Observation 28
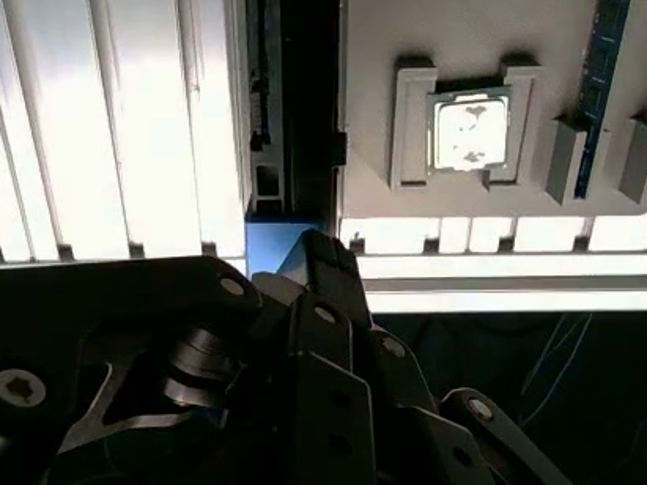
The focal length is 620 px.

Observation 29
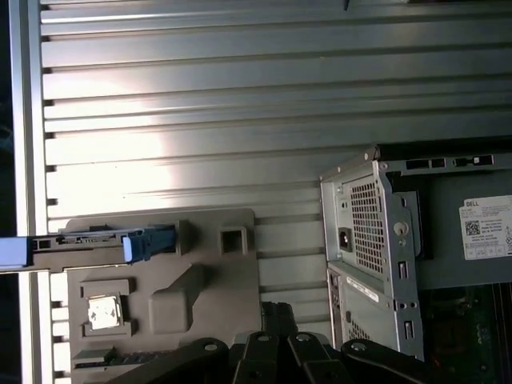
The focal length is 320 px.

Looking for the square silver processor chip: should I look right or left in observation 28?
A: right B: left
A: right
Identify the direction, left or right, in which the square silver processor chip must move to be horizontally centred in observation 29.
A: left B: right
B: right
